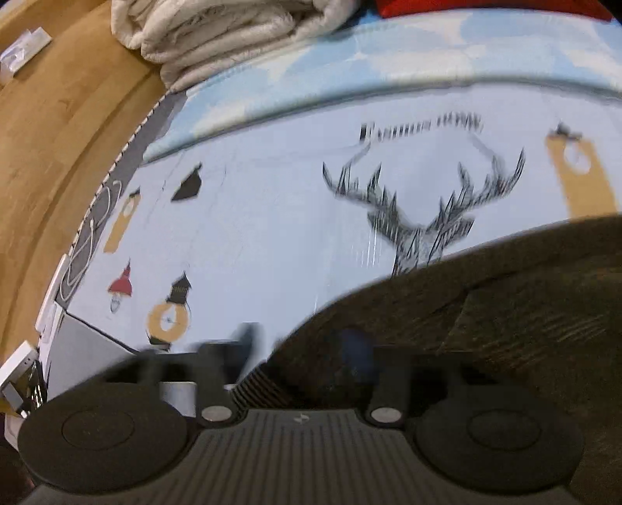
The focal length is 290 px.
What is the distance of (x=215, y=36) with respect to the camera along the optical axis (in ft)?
1.64

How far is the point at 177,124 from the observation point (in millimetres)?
525

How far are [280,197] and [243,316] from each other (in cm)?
12.4

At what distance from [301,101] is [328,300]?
0.28 m

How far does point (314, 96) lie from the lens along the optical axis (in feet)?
1.12

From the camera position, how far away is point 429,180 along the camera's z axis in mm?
222

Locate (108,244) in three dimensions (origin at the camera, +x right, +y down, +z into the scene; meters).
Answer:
(-0.339, -0.025, 0.430)

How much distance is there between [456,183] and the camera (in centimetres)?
20.9

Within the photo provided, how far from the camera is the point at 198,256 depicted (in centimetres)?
30.3

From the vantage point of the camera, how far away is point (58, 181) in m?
0.49

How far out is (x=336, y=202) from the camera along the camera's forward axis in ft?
0.84

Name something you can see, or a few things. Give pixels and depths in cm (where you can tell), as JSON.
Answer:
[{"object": "dark brown pants", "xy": [486, 311]}, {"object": "printed bed sheet", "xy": [272, 218], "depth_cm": 27.9}]

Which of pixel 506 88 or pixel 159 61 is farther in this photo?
pixel 159 61

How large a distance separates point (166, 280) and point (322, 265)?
0.19 metres

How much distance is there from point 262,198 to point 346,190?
91 millimetres

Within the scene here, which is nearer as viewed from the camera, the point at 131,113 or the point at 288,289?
the point at 288,289

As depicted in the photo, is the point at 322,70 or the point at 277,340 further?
the point at 322,70

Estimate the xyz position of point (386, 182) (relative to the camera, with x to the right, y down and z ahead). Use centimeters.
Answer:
(7.3, -6.6, 24.1)
